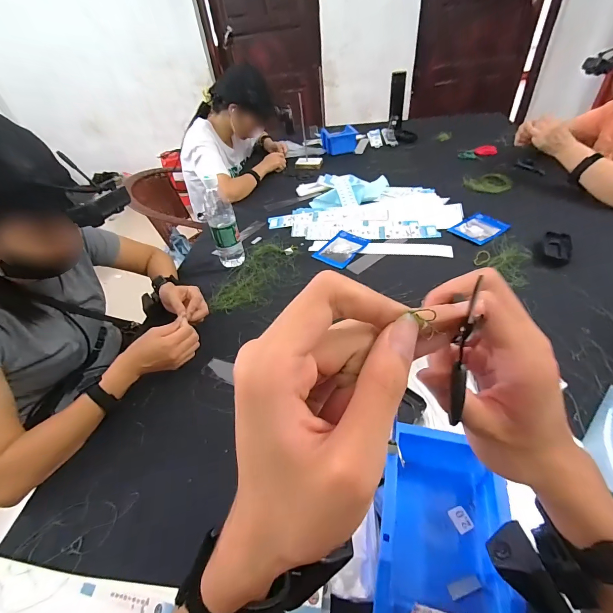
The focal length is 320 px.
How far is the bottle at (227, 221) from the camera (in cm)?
78.5
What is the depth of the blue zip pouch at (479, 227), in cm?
84.9
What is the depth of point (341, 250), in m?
0.835
